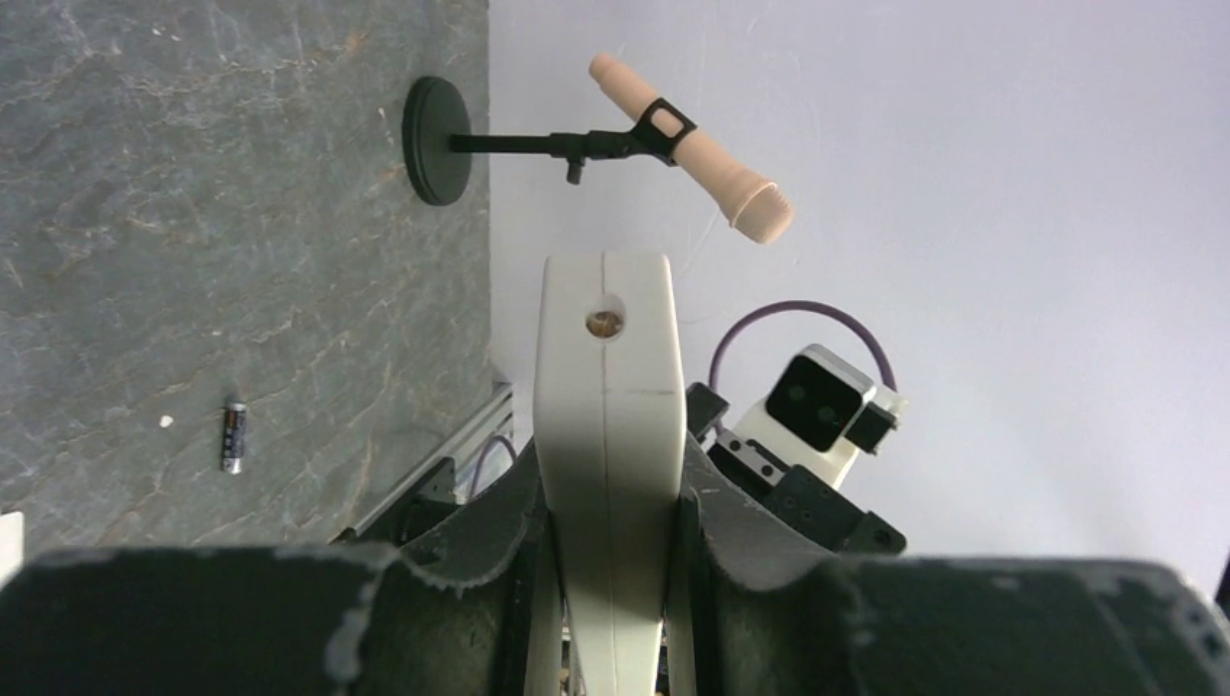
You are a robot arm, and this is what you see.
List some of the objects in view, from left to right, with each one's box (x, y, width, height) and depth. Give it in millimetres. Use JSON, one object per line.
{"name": "black battery", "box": [222, 402, 25, 72], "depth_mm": 369}
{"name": "black microphone stand", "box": [402, 77, 294, 129], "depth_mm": 568}
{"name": "beige microphone", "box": [589, 54, 204, 190], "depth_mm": 506}

